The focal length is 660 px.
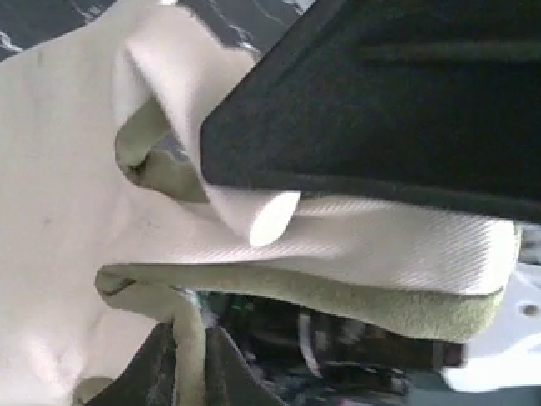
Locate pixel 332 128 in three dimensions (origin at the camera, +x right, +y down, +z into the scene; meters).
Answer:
(0.010, -0.012, 0.112)

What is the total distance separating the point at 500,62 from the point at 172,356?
74 millimetres

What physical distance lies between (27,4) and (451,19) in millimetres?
315

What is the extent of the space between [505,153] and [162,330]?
73 mm

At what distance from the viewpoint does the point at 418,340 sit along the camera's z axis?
0.325 metres

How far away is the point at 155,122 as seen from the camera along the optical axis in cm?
13.5

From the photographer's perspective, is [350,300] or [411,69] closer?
[411,69]

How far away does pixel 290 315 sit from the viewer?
1.277ft

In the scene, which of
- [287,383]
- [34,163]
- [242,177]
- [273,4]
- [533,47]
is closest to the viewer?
[533,47]

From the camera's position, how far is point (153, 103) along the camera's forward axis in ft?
0.436

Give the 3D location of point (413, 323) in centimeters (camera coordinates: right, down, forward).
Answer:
(2.8, 2.4, 12.9)

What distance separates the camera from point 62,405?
16.8cm

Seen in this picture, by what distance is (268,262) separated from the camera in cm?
13.9

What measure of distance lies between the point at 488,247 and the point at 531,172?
27mm

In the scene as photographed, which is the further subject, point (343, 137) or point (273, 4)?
point (273, 4)

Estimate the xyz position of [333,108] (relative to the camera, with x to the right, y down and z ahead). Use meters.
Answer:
(0.010, -0.015, 0.111)

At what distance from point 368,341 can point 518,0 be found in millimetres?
257

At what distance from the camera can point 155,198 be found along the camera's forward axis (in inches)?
5.61

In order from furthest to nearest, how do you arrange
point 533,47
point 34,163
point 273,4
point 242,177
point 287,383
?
point 273,4 → point 287,383 → point 34,163 → point 242,177 → point 533,47

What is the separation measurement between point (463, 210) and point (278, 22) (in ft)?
1.446

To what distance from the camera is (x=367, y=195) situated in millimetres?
111

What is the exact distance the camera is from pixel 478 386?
0.331 metres

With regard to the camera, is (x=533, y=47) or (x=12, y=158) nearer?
(x=533, y=47)
